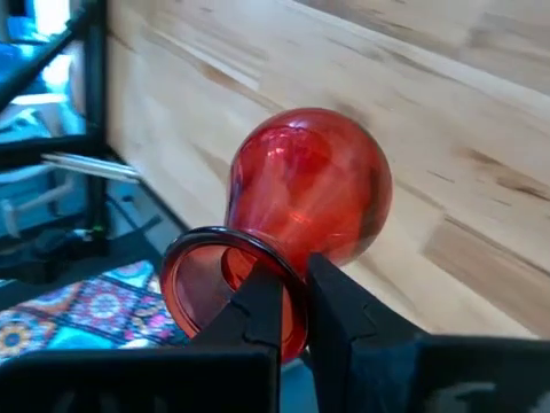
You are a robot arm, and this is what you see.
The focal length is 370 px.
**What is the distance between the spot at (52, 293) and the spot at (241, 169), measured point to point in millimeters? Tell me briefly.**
Close to 2455 mm.

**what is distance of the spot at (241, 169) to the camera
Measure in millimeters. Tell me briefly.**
Approximately 135 mm.

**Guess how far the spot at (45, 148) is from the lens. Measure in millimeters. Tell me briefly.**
Depth: 589 mm.

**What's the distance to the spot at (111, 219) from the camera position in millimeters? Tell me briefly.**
Close to 788 mm.

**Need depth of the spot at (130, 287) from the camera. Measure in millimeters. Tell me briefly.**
About 2332 mm.

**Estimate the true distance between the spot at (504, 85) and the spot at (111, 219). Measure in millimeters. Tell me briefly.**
Roughly 750 mm.

